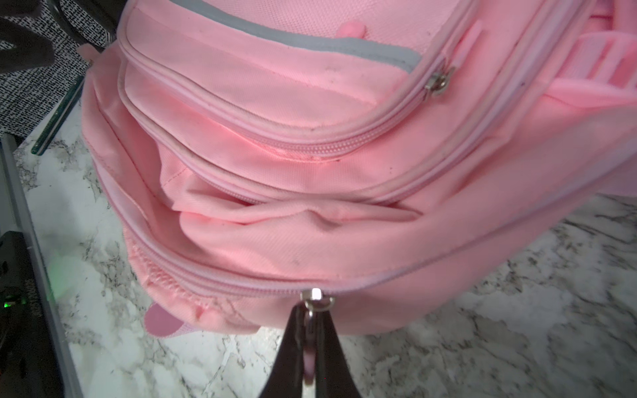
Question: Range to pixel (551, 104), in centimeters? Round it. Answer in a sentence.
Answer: In camera coordinates, pixel (551, 104) has a depth of 9 cm.

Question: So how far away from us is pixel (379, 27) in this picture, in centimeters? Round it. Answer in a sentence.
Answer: Along the camera's viewing axis, pixel (379, 27) is 10 cm out.

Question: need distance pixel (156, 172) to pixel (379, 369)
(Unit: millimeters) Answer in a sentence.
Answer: The Euclidean distance from pixel (156, 172) to pixel (379, 369) measures 163 mm.

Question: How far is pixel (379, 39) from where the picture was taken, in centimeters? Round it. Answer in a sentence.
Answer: The camera is separated from pixel (379, 39) by 10 cm.

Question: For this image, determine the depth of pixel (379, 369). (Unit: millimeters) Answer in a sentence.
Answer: The depth of pixel (379, 369) is 118 mm.

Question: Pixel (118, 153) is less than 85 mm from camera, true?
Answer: No

